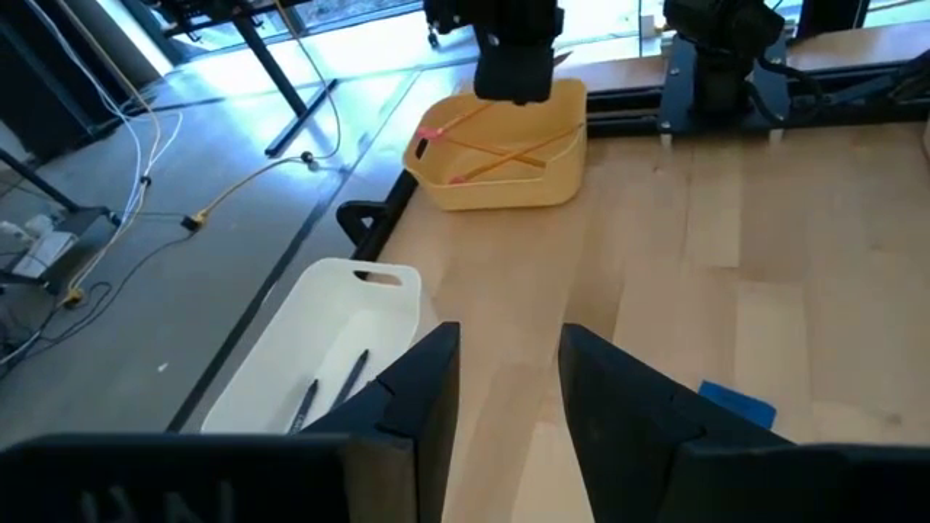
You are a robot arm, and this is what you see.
<question>Looking at this frame, how far are the fingertips from the blue eraser at pixel <763, 411>? [millimetres]</question>
<answer>approximately 307 mm</answer>
<question>Distance from the jaw tips to the wider white bin at pixel <343, 314> along the approach axis? [millimetres]</question>
<answer>approximately 360 mm</answer>
<question>Looking at the image, how far left or right of the fingertips is the wider white bin at pixel <343, 314>? [millimetres]</question>
<answer>146 mm to the left</answer>
